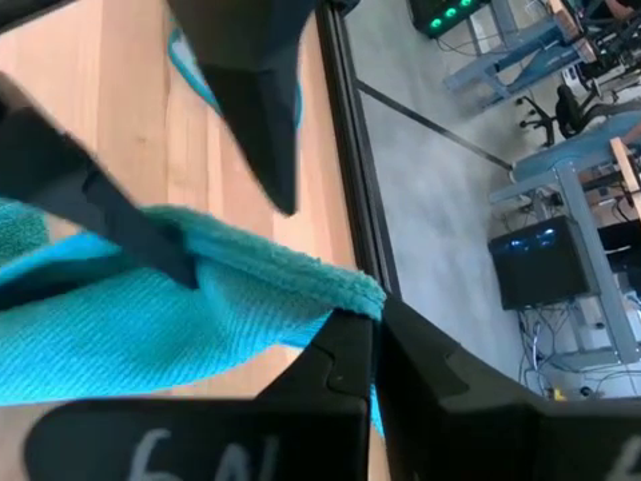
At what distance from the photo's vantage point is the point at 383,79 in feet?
8.119

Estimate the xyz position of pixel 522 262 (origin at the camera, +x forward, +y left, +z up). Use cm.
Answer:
(259.7, -121.3, -13.2)

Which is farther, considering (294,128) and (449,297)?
(449,297)

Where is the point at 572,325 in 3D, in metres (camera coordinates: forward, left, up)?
(2.947, -1.718, -0.578)

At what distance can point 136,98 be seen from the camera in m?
0.308

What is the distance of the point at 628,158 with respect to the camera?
2426 millimetres

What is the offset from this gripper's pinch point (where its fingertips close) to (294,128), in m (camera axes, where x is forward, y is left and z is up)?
(0.022, 0.019, 0.052)

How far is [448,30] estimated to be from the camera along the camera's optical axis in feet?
10.210

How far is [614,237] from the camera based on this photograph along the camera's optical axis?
2.633 m

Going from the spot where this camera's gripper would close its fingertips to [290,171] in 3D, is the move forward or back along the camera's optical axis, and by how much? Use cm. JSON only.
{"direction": "forward", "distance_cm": 3.2}

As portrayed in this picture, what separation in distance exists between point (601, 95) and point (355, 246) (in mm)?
4118

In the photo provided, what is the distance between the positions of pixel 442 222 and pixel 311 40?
2.049m

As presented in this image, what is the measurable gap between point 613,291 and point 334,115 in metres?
2.555

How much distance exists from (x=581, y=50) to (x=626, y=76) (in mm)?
839

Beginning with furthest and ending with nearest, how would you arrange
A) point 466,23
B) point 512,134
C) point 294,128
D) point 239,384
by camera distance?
1. point 512,134
2. point 466,23
3. point 239,384
4. point 294,128

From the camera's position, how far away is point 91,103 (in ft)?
0.928

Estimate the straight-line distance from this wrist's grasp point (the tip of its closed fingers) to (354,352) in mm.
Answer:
38

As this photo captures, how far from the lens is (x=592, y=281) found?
236.7 centimetres

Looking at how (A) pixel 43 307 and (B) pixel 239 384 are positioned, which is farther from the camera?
(B) pixel 239 384

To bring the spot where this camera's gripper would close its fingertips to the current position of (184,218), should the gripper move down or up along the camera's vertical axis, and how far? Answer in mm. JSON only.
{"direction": "up", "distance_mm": 25}

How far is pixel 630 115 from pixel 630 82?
3.129 ft

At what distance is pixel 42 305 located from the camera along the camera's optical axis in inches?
5.78

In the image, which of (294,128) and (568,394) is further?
(568,394)

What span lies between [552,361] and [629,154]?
52.05 inches

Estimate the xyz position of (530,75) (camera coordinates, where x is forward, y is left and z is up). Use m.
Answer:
(3.121, -1.525, 1.196)

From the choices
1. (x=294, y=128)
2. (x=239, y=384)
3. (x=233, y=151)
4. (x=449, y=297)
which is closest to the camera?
(x=294, y=128)

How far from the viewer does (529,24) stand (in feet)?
9.280
